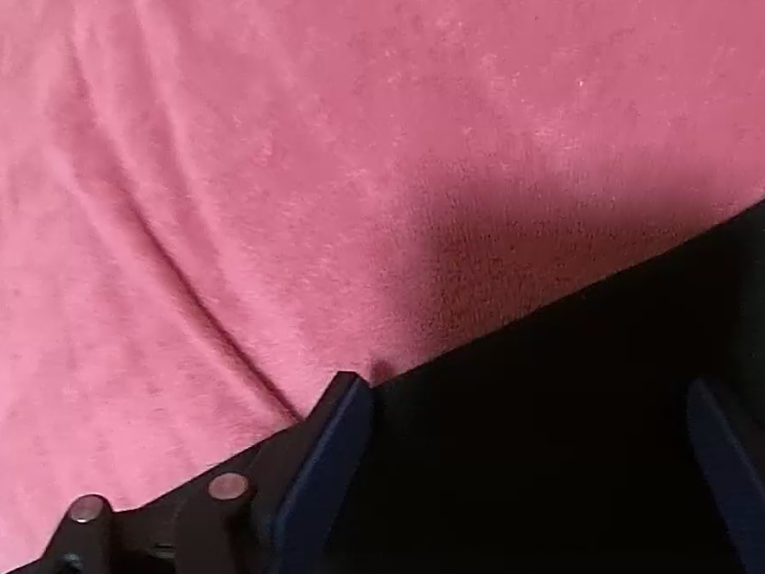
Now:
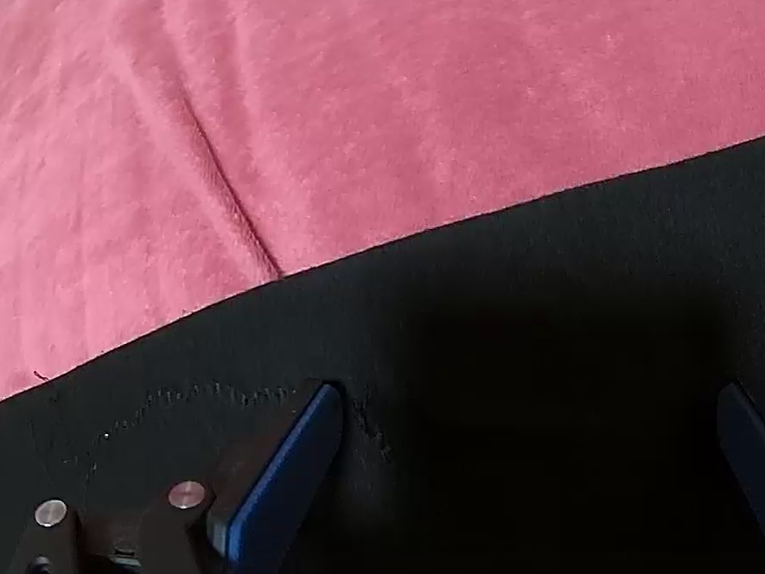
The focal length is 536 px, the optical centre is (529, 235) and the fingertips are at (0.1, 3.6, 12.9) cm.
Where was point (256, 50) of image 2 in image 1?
[197, 147]
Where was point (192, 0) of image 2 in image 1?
[118, 84]
